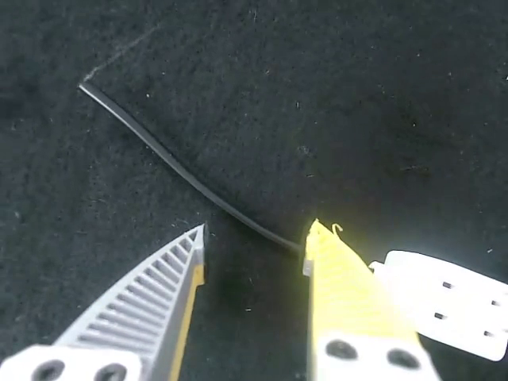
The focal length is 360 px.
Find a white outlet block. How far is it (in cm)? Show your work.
Position in the image: (444, 306)
Edge pixels: (427, 337), (453, 263)
Span in pixels = √((453 - 427)² + (337 - 263)²) = 78 px
True span ≈ 2.9 cm
Distance from the camera = focal length · true span / span in pixels = 360 · 2.9 / 78 = 13.4 cm
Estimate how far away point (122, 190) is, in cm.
14.1
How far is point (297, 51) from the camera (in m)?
0.15
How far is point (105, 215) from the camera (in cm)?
13.9
